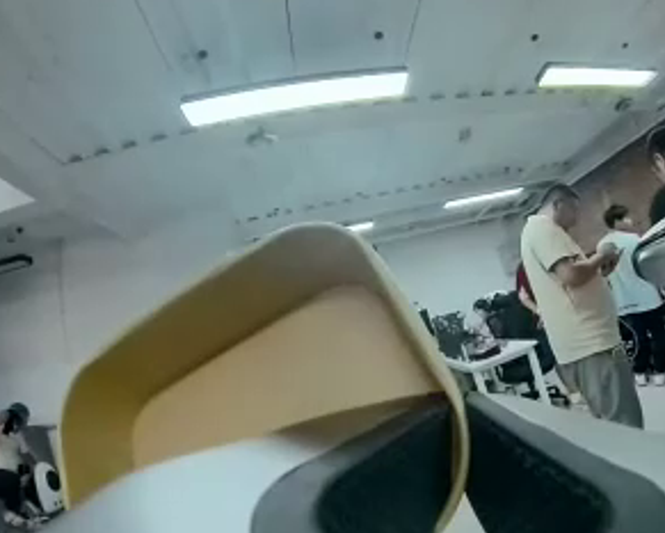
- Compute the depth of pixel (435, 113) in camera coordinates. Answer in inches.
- 105.2 inches
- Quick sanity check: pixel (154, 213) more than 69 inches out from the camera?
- yes
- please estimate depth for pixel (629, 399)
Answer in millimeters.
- 1135 millimeters
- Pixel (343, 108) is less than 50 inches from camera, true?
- no
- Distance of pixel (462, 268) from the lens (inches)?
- 206.5 inches
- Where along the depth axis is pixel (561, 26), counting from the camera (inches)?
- 69.7 inches
